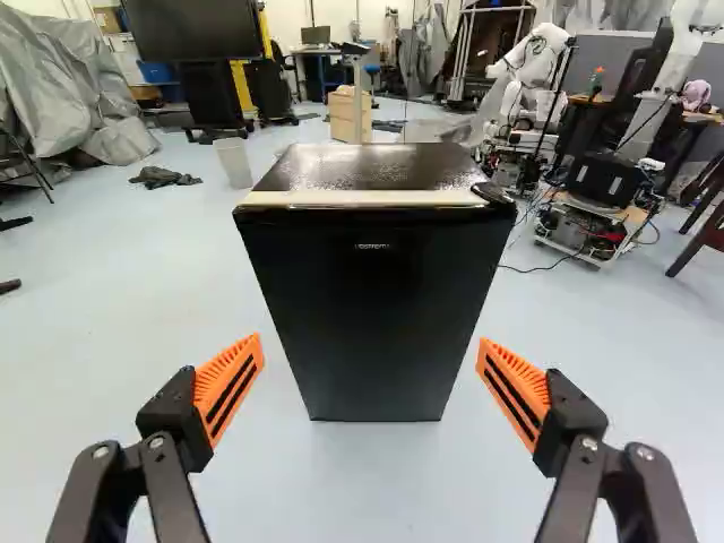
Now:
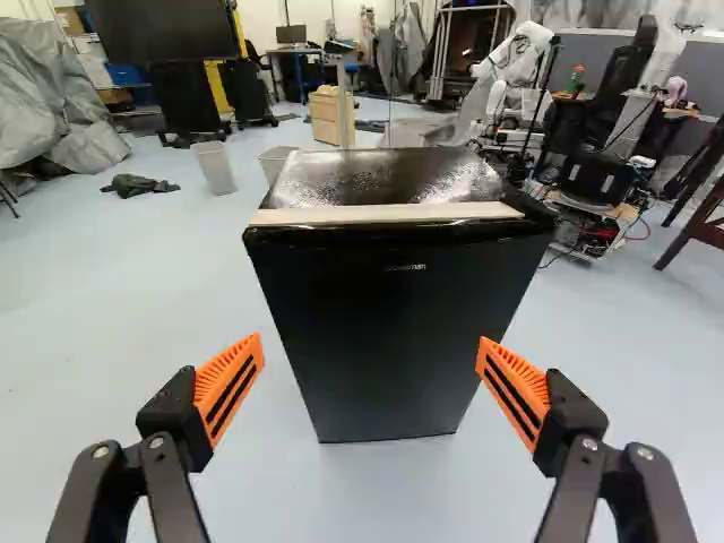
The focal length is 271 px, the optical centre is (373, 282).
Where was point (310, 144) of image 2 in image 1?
[327, 142]
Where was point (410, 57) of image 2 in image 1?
[432, 58]
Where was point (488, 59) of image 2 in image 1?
[503, 60]
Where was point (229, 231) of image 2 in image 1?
hidden
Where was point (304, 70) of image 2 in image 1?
[327, 71]
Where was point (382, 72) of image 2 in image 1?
[404, 73]
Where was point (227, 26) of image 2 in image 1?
[253, 27]
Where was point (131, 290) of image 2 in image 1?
[151, 273]
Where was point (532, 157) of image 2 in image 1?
[545, 159]
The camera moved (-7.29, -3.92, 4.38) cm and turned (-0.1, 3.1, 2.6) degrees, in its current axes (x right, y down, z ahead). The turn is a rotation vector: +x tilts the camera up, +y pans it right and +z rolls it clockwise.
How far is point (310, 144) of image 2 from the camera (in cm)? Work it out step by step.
Match in image 1: (327, 142)
Lens distortion: small
With the camera's turn undone = (327, 142) rotated by (0.1, -3.1, -2.6) degrees = (305, 142)
Disparity in x = 305 - 310 = -5 px, too small to triangulate
Depth: about 384.0 cm
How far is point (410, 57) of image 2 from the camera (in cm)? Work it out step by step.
Match in image 1: (432, 58)
Lens distortion: small
With the camera's turn undone = (432, 58) rotated by (0.1, -3.1, -2.6) degrees = (407, 57)
Disparity in x = 407 - 410 = -3 px, too small to triangulate
Depth: about 700.4 cm
